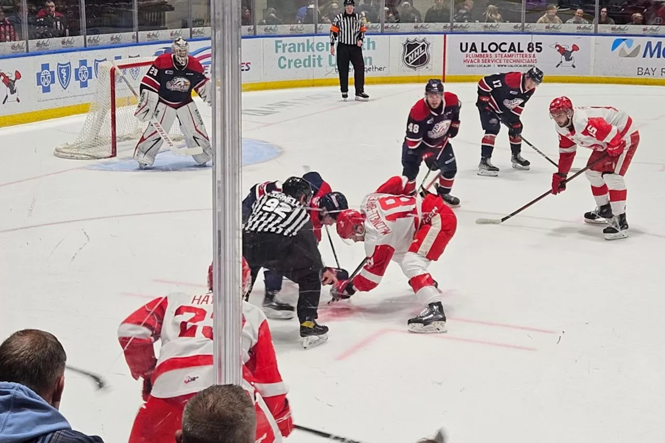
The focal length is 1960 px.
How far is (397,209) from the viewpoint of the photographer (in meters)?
6.75

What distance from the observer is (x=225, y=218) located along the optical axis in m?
3.41

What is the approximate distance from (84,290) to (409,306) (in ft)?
4.06

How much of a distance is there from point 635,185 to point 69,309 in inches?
237

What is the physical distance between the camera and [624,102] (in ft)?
61.2

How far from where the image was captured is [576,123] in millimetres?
9273

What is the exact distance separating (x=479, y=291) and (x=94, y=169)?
4.11m

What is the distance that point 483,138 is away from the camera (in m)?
12.8

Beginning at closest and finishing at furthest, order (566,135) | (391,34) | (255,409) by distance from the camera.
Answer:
(255,409), (566,135), (391,34)

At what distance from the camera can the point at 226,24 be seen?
3277 mm

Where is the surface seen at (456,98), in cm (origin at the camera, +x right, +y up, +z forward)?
(66, 66, 1048)

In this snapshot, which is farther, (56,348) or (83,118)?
(83,118)

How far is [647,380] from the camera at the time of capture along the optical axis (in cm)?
590

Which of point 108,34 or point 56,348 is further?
point 108,34

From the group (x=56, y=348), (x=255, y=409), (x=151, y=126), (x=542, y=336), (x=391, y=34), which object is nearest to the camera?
(x=56, y=348)

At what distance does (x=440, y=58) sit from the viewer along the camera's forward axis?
21281mm

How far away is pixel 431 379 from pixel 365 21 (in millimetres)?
14390

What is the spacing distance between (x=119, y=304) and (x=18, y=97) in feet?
25.7

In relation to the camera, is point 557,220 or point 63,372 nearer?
point 63,372

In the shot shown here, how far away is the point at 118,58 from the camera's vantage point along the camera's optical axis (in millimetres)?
11422

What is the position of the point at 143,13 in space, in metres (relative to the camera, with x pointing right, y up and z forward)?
(-0.72, 0.80, 7.50)

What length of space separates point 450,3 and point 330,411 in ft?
51.7

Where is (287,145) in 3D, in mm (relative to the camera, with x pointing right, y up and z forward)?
(-296, 493, 12742)
